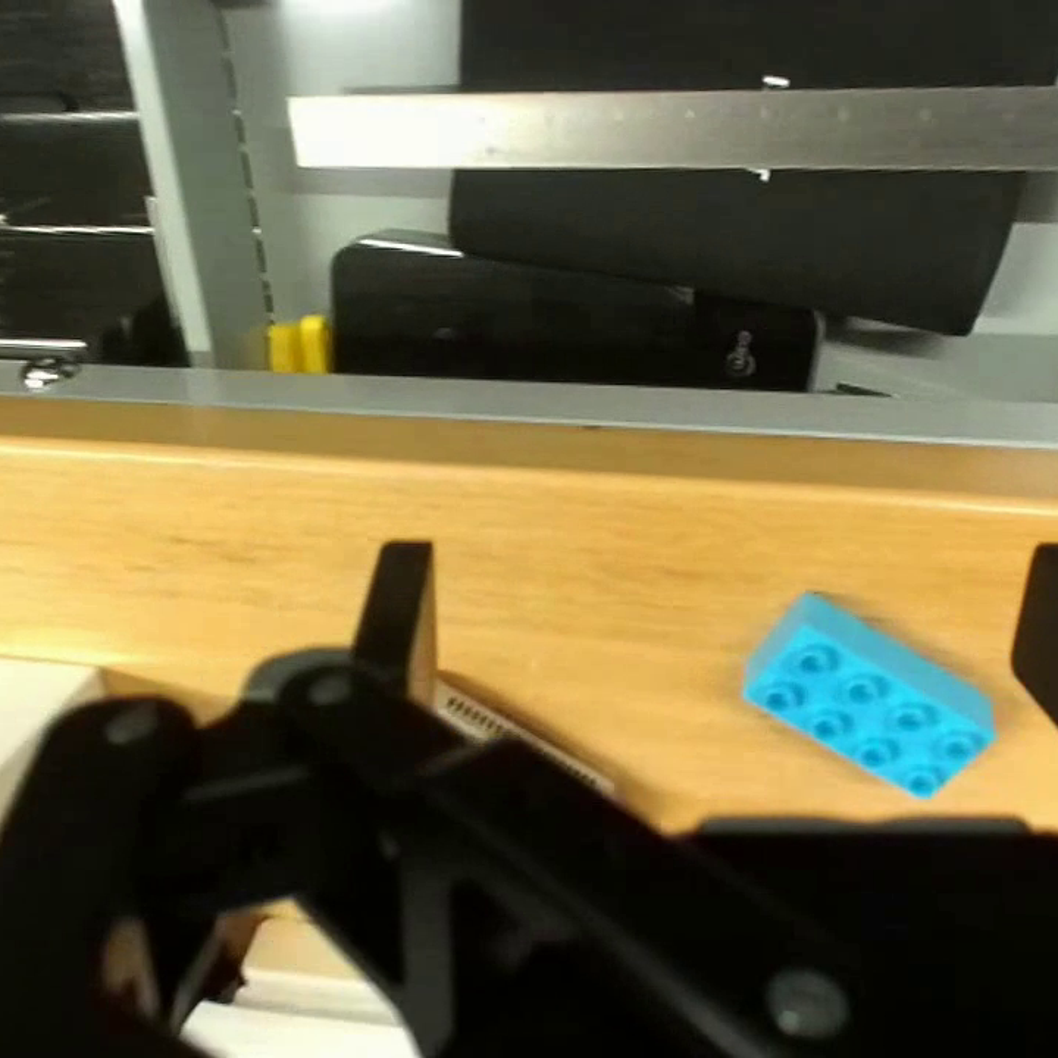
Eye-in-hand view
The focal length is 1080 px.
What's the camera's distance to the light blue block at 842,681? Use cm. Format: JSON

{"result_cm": 30.9}

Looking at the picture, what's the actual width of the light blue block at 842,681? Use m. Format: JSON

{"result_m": 0.036}

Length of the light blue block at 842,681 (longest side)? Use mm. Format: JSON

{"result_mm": 67}

